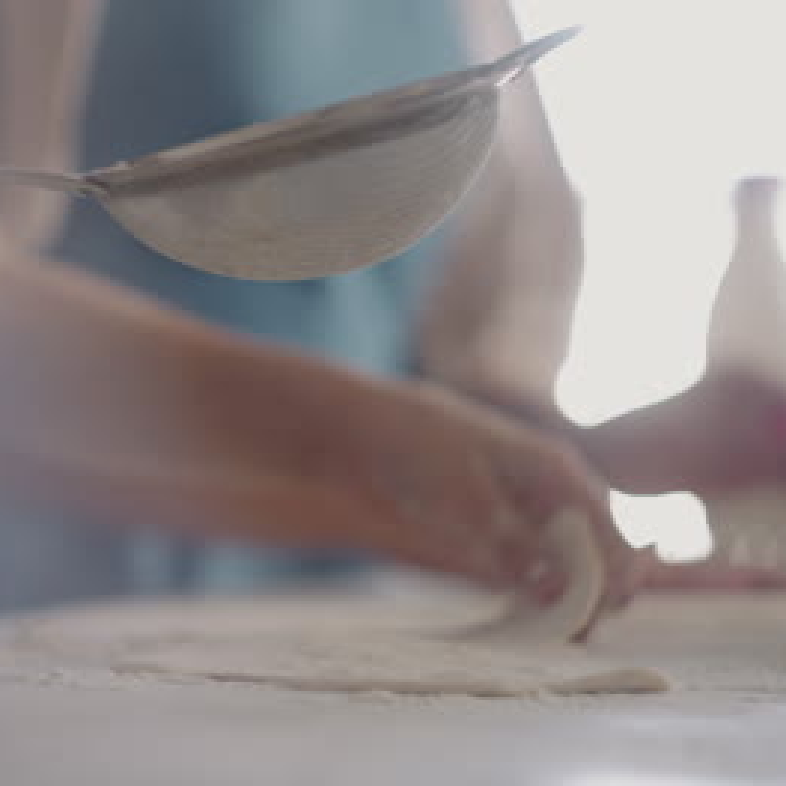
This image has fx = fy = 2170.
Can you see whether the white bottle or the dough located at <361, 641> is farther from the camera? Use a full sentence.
Depth comparison of the white bottle and the dough located at <361, 641>: the farther is the white bottle.
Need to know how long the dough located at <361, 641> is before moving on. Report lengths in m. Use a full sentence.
In the real world, the longest dimension of the dough located at <361, 641> is about 0.27 m.
